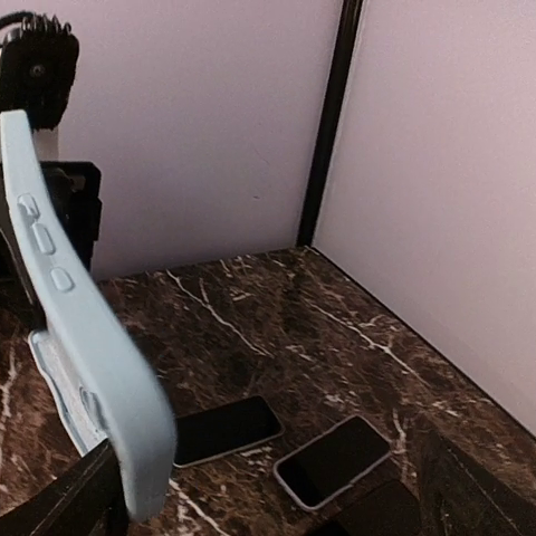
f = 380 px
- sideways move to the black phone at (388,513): right: 12.9 cm
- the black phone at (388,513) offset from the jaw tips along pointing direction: 14.7 cm
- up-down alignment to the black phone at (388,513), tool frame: down: 32.1 cm
